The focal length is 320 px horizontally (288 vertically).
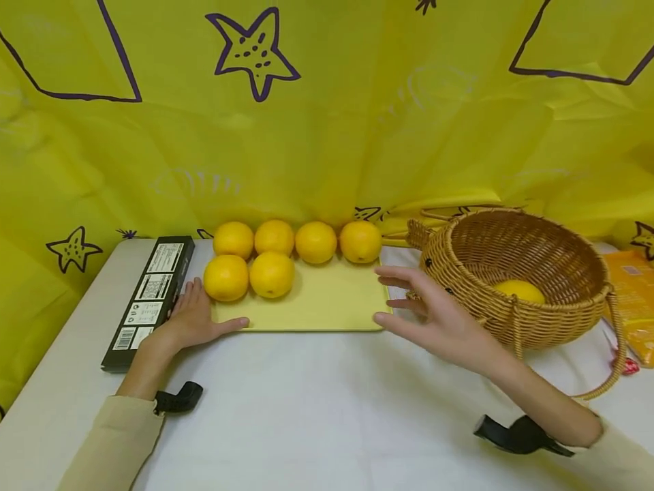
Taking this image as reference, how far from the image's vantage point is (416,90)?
43.8 centimetres

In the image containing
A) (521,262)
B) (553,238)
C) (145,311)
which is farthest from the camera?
(521,262)

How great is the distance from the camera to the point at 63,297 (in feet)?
1.70

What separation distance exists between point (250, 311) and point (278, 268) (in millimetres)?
96

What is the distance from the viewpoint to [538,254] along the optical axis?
568mm

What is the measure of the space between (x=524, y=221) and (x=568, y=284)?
12.3 cm

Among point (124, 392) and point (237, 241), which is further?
point (237, 241)

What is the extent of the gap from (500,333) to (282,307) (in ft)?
1.03

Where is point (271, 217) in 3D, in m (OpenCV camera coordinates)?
(-0.103, -0.058, 0.587)

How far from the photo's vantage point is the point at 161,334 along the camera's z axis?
16.53 inches

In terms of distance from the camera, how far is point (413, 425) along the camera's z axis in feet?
1.38

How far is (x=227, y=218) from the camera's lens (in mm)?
598

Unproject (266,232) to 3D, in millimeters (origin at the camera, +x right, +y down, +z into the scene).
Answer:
(-110, -26, 576)

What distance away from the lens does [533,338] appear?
0.42 meters

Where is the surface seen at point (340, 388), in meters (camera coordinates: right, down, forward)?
(0.019, 0.219, 0.446)

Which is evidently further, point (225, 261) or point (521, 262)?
point (521, 262)

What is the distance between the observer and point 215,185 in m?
0.51

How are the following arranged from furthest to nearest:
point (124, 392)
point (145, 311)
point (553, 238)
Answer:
1. point (553, 238)
2. point (145, 311)
3. point (124, 392)

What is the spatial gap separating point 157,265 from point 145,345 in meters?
0.20

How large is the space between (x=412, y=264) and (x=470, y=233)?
116mm

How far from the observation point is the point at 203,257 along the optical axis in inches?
24.60

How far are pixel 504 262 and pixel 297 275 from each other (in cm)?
37.3

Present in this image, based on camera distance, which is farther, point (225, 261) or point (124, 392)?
point (225, 261)
